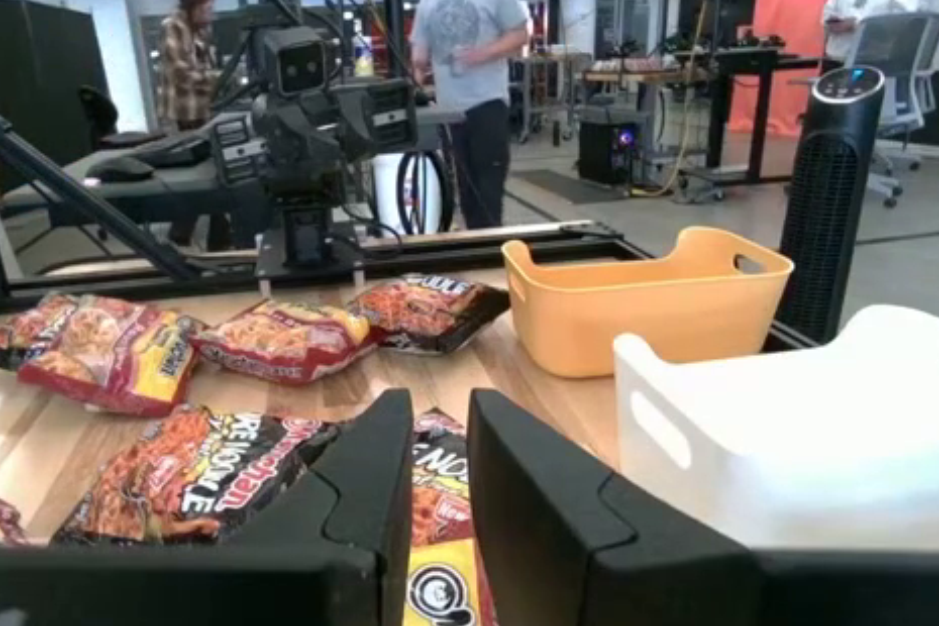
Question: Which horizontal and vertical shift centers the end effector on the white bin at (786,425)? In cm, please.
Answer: 24.0 to the right, 15.3 down

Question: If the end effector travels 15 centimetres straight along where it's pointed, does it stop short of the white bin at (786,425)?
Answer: Yes.

